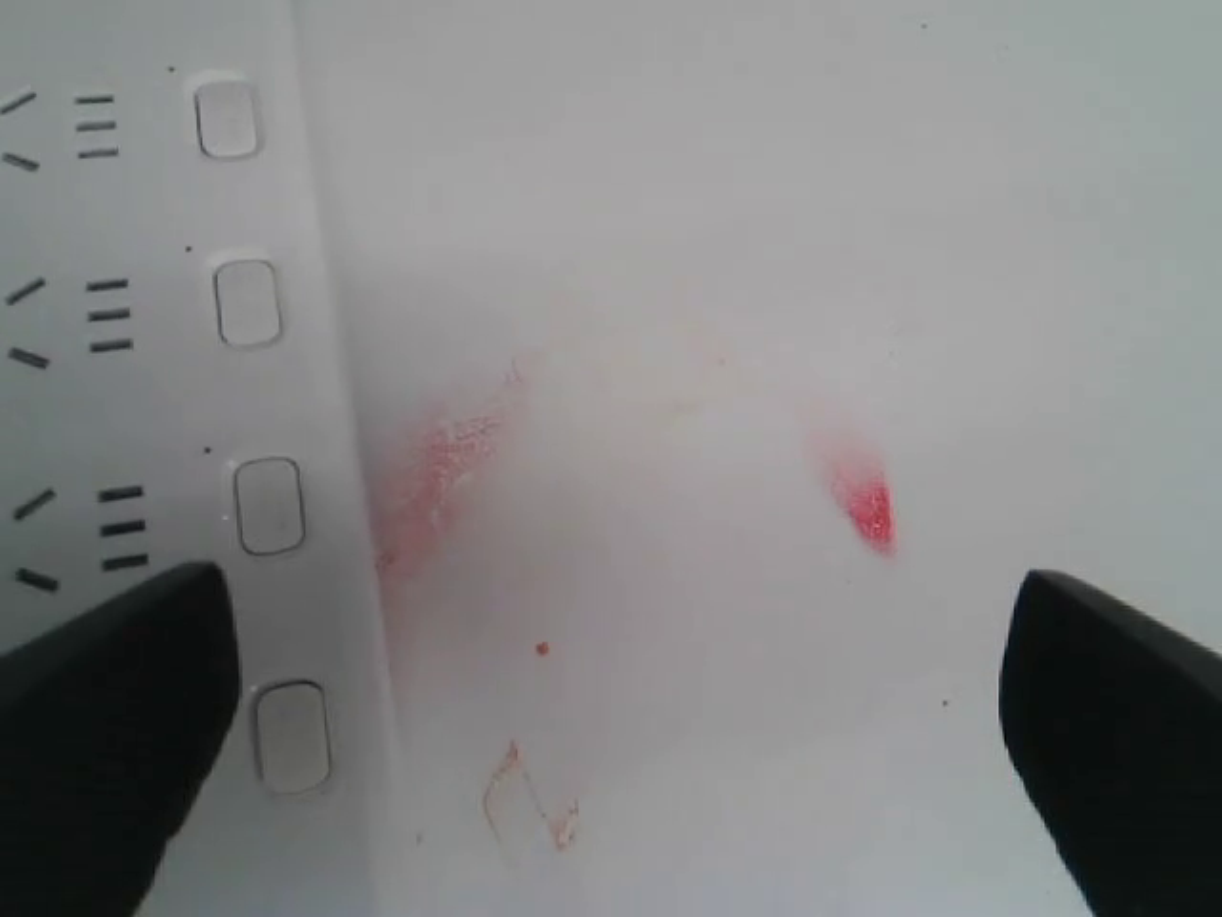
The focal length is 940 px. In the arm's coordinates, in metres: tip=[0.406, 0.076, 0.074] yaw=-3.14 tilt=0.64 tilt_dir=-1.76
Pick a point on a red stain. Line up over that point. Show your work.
Red stain: at (863, 505)
Where the gripper would land: (546, 684)
Offset right in the picture ≈ 0.076 m
Offset up in the picture ≈ 0.044 m
Picture right, in the arm's axes = (cos(yaw), sin(yaw)) = (cos(-3.14), sin(-3.14)) = (-1.000, -0.002)
Picture up, in the arm's axes = (-sin(yaw), cos(yaw)) = (0.002, -1.000)
Move = offset right × picture right + offset up × picture up = 0.076 × (-1.000, -0.002) + 0.044 × (0.002, -1.000) = (-0.076, -0.044) m
Target = tip + move = (0.406, 0.076) + (-0.076, -0.044) = (0.330, 0.032) m
Distance to move = √((-0.076)² + (-0.044)²) = 0.088 m
Lined up before the move (within 0.02 m)? 0.088 ≥ 0.02, so no
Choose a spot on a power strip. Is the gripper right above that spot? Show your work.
Power strip: at (134, 383)
Where the gripper would land: (546, 684)
Offset right in the picture ≈ -0.083 m
Offset up in the picture ≈ 0.054 m
Picture right, in the arm's axes = (cos(yaw), sin(yaw)) = (cos(-3.14), sin(-3.14)) = (-1.000, -0.002)
Picture up, in the arm's axes = (-sin(yaw), cos(yaw)) = (0.002, -1.000)
Move = offset right × picture right + offset up × picture up = -0.083 × (-1.000, -0.002) + 0.054 × (0.002, -1.000) = (0.083, -0.054) m
Target = tip + move = (0.406, 0.076) + (0.083, -0.054) = (0.489, 0.022) m
Distance to move = √(0.083² + (-0.054)²) = 0.099 m
Lined up (within 0.02 m)? 0.099 ≥ 0.02, so no
